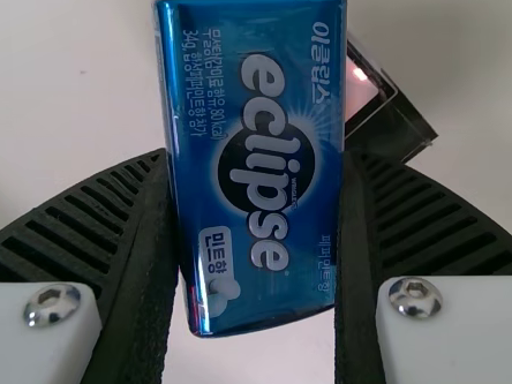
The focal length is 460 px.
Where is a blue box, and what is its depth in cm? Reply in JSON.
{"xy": [253, 64], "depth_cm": 9.1}
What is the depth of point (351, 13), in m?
0.142
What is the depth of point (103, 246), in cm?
8.4
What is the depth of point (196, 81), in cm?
8.9
